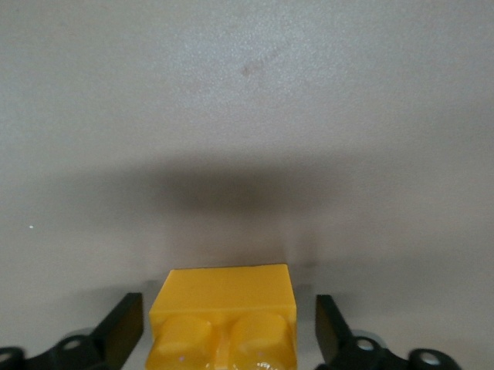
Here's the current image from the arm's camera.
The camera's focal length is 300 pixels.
**Question:** Camera distance of the yellow block?
(1) 2.1 inches
(2) 3.1 inches
(3) 4.5 inches
**Answer:** 3

